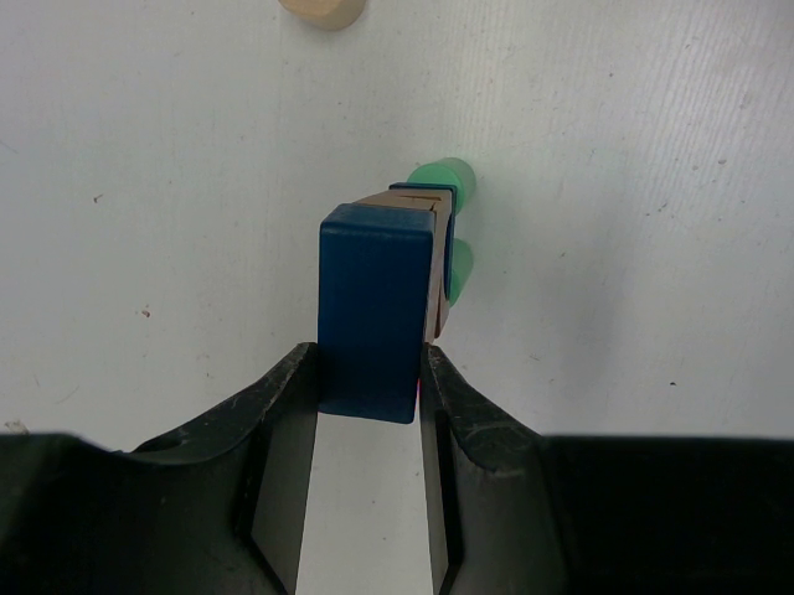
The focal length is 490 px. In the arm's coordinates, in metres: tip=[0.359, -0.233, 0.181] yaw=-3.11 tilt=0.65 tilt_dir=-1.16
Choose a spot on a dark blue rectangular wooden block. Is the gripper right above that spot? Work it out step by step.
Dark blue rectangular wooden block: at (371, 310)
Where the gripper would land: (370, 357)
Gap right in the image ≈ 0.003 m
Gap up in the image ≈ 0.016 m
Image right, in the arm's axes = (cos(yaw), sin(yaw)) = (cos(-3.11), sin(-3.11)) = (-1.000, -0.032)
Image up, in the arm's axes = (-sin(yaw), cos(yaw)) = (0.032, -1.000)
Move = gap right × image right + gap up × image up = 0.003 × (-1.000, -0.032) + 0.016 × (0.032, -1.000) = (-0.002, -0.016) m
New position = tip + move = (0.359, -0.233) + (-0.002, -0.016) = (0.357, -0.249) m
Distance to move = √((-0.002)² + (-0.016)²) = 0.016 m
Lined up (within 0.02 m)? 0.016 < 0.02, so yes
